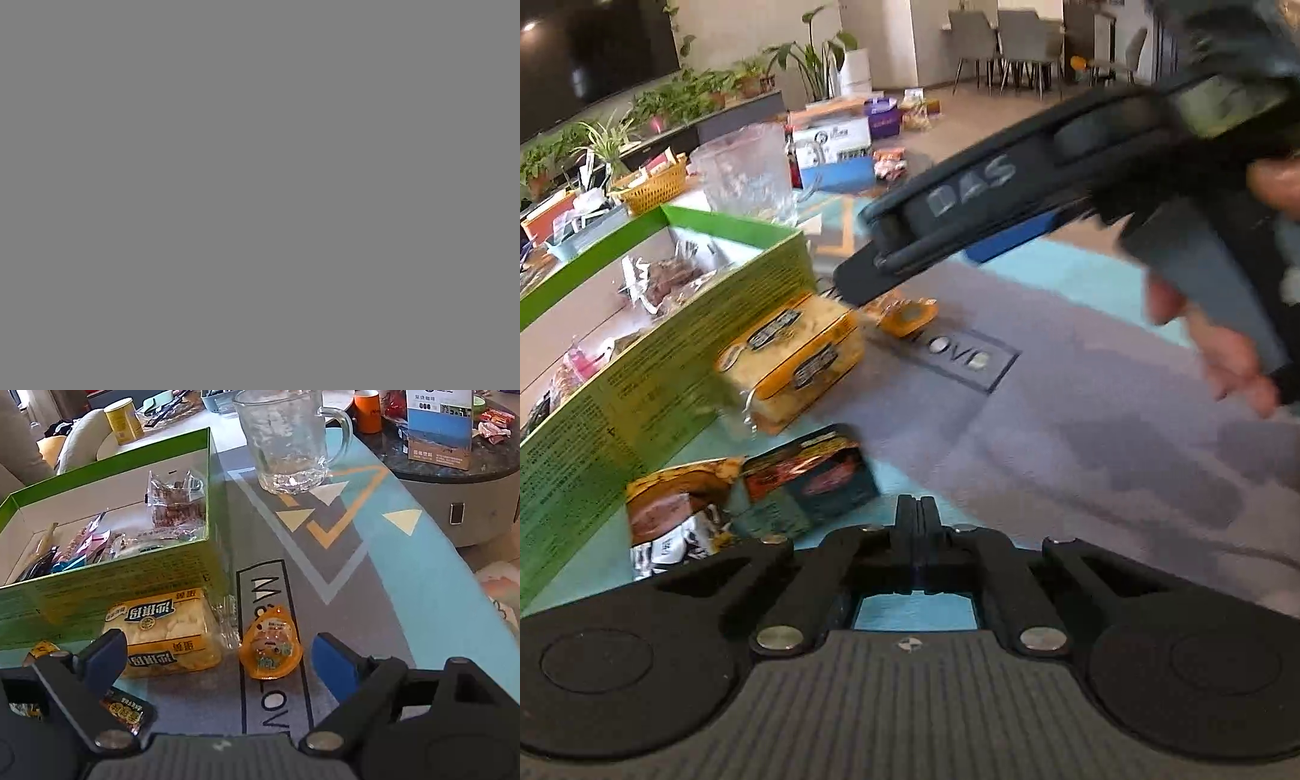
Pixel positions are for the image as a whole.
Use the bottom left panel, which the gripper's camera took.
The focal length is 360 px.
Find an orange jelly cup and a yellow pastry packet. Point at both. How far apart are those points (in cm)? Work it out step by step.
Orange jelly cup: at (270, 647), depth ~ 19.8 cm
Yellow pastry packet: at (168, 640), depth ~ 19.8 cm
Offset across the image ~ 5.8 cm
Depth offset = 19.8 - 19.8 = 0.0 cm
Straight-line distance = sqrt(offset across the image**2 + depth offset**2) = sqrt(5.8**2 + 0.0**2) = 5.8 cm
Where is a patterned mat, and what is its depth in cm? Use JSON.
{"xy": [312, 539], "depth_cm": 28.6}
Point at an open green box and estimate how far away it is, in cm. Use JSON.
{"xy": [71, 596], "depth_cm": 23.5}
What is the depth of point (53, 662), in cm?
8.8
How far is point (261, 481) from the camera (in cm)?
35.9
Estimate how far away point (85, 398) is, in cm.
226.1
